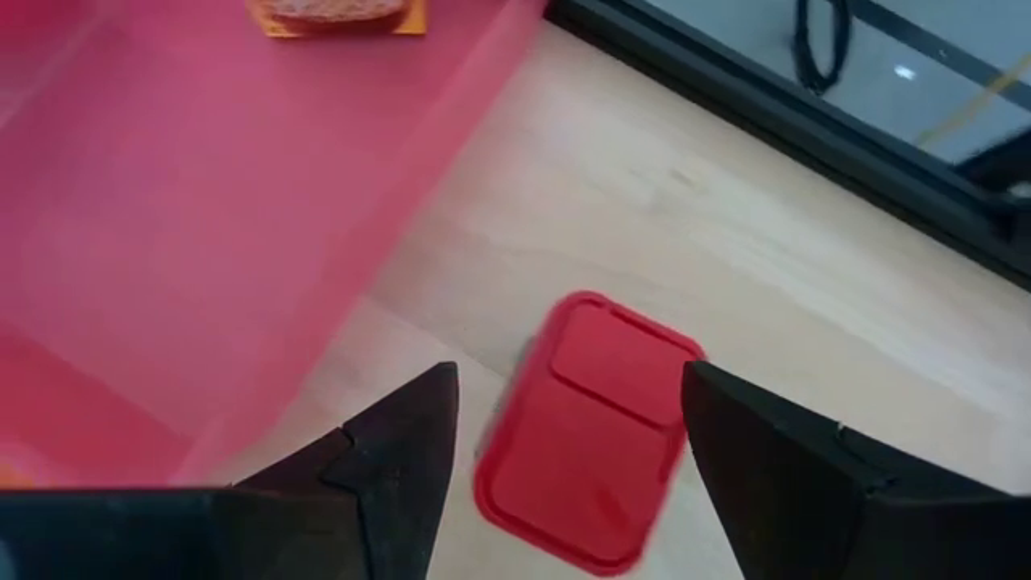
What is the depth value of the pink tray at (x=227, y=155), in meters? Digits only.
0.227
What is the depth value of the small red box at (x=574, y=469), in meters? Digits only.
0.129
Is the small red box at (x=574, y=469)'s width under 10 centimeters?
yes
